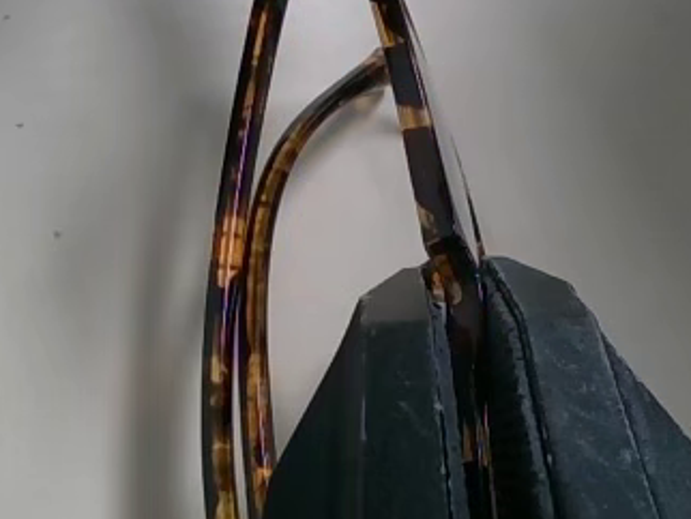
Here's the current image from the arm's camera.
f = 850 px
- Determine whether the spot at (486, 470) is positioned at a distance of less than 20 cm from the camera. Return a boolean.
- True
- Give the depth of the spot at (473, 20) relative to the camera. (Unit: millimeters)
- 160 mm.
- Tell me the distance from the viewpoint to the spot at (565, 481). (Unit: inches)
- 2.5 in.
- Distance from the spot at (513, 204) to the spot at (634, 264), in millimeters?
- 22 mm.
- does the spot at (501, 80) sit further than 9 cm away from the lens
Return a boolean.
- True
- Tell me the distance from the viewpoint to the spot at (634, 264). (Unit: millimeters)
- 137 mm.
